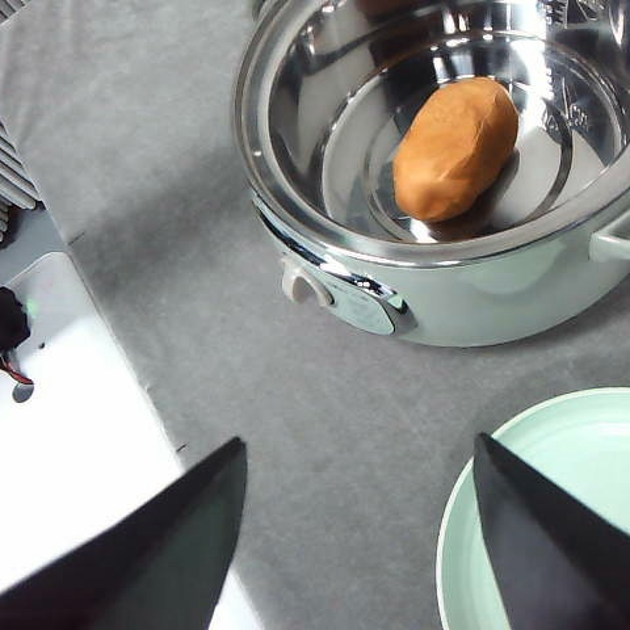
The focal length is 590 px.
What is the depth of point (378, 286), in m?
0.299
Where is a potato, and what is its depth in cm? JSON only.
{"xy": [456, 147], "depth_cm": 32.6}
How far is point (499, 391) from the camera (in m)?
0.374
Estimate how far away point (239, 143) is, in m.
0.326
